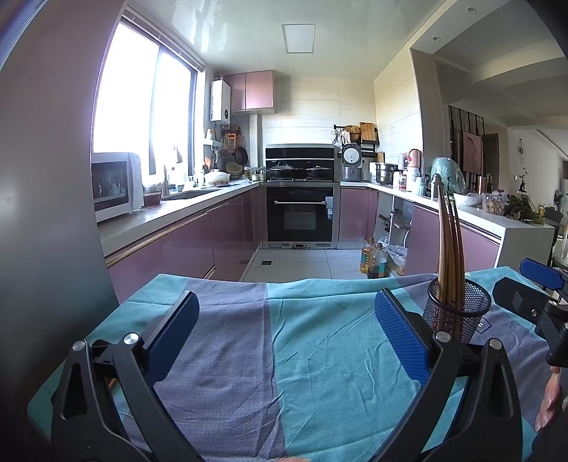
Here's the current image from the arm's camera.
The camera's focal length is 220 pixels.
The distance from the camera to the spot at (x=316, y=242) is 256.9 cm.
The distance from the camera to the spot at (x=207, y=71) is 191.6 cm.
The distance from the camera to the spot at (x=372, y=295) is 35.7 cm.
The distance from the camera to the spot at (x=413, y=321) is 7.6 cm.
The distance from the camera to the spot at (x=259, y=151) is 280.0 cm.
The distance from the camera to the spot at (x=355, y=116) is 260.8 cm.
